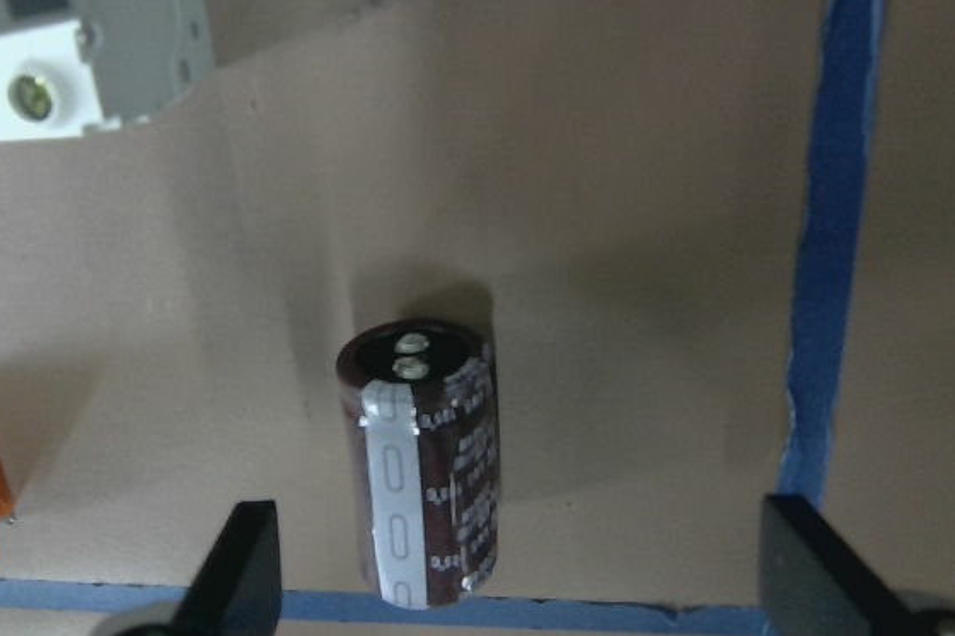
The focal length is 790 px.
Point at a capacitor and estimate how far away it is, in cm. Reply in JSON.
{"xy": [418, 384], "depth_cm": 14.5}
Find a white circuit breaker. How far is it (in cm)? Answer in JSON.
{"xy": [55, 21], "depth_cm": 10.4}
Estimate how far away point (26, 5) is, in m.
0.10
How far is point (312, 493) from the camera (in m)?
0.19
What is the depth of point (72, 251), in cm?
17.1
